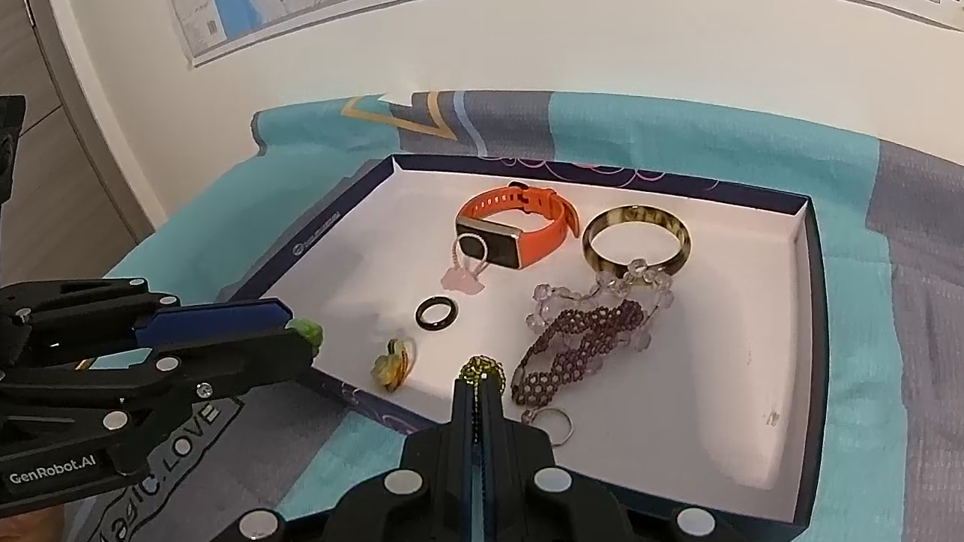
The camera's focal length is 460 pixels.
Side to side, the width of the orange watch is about 7cm.
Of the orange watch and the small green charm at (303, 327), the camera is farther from the orange watch.
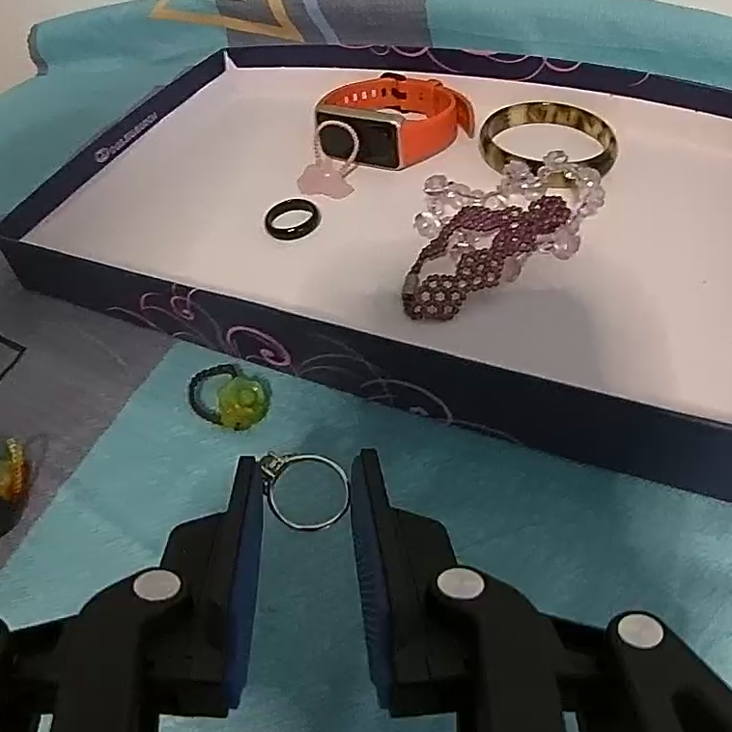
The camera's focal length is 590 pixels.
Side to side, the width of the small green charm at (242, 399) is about 2cm.
